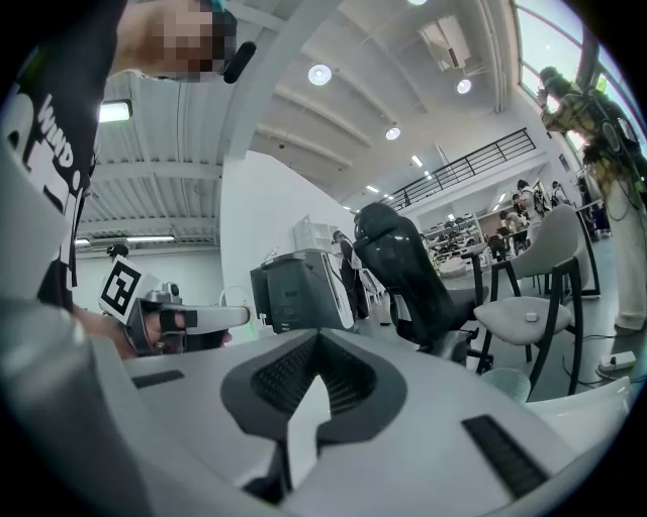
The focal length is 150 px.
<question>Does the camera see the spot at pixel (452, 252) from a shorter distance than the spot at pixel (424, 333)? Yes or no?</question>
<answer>No</answer>
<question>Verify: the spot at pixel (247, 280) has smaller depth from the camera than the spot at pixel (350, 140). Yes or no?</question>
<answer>Yes</answer>
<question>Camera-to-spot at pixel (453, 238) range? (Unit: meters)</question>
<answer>4.15</answer>
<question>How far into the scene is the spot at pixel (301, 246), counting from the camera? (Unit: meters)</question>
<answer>2.70</answer>
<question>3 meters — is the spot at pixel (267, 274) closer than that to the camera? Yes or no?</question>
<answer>Yes</answer>
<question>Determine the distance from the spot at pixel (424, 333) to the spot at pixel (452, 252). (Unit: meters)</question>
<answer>4.96</answer>
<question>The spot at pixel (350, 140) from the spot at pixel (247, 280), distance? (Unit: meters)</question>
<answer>6.88</answer>
